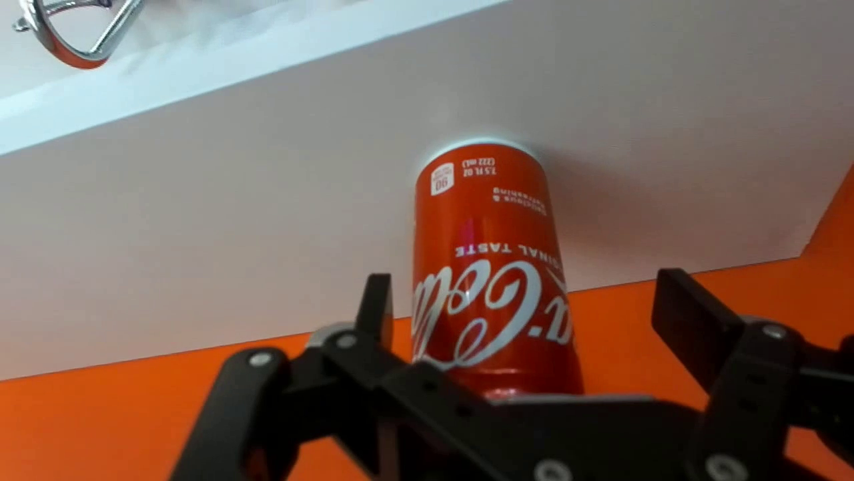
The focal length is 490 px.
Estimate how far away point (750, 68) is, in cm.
16.9
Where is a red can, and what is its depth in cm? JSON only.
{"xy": [490, 308], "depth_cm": 14.8}
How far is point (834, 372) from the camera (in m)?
0.109
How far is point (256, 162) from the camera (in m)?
0.200
